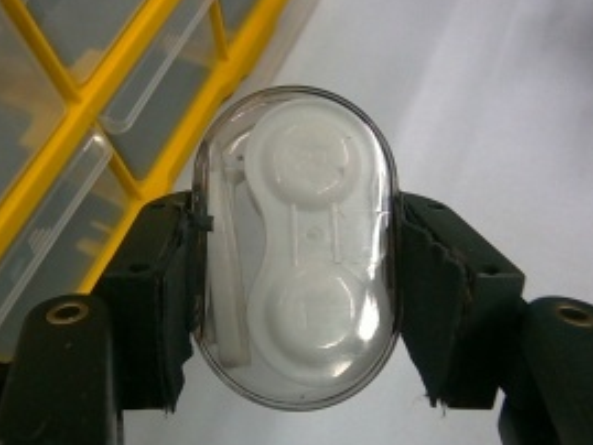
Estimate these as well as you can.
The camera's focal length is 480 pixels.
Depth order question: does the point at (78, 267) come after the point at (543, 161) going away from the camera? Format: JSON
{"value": false}

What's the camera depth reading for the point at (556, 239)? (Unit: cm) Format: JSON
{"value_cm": 31.2}

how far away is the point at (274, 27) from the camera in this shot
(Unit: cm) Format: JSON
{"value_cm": 38.2}

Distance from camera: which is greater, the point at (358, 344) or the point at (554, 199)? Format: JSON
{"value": "point at (554, 199)"}

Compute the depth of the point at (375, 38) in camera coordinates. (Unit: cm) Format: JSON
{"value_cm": 38.0}

